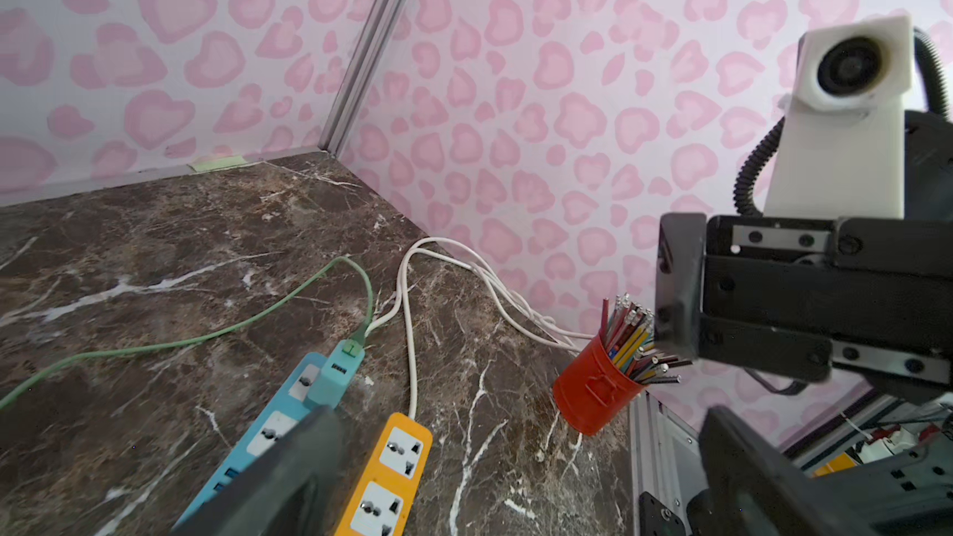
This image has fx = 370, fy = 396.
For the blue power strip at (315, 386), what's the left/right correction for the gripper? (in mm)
Around 169 millimetres left.

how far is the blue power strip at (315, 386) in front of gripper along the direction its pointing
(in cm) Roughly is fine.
The blue power strip at (315, 386) is 15 centimetres ahead.

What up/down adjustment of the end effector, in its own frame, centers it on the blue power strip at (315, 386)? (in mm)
In gripper coordinates, the vertical correction needed to align with the blue power strip at (315, 386) is 171 millimetres down.

